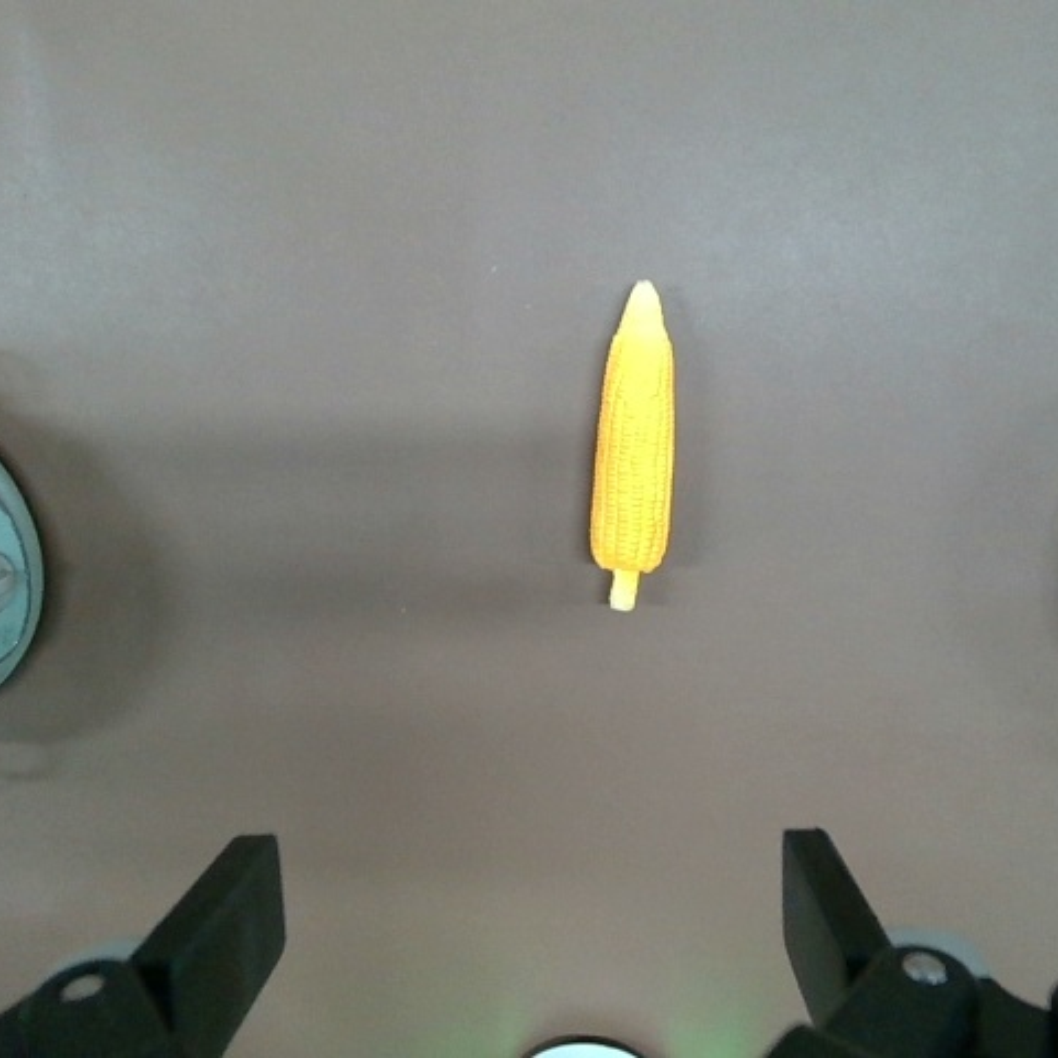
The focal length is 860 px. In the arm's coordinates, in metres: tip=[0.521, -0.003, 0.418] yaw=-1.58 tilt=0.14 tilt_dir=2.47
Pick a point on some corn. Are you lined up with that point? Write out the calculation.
Corn: pixel (633, 486)
Where the gripper would land: (619, 491)
Offset right in the picture ≈ 0.008 m
Offset up in the picture ≈ 0.004 m
Picture right, in the arm's axes = (cos(yaw), sin(yaw)) = (cos(-1.58), sin(-1.58)) = (-0.009, -1.000)
Picture up, in the arm's axes = (-sin(yaw), cos(yaw)) = (1.000, -0.009)
Move = offset right * picture right + offset up * picture up = 0.008 * (-0.009, -1.000) + 0.004 * (1.000, -0.009) = (0.004, -0.008) m
Goal = tip + move = (0.521, -0.003) + (0.004, -0.008) = (0.525, -0.011) m
Distance to move = sqrt(0.004^2 + (-0.008)^2) = 0.009 m
Lined up (within 0.02 m)? 0.009 < 0.02, so yes
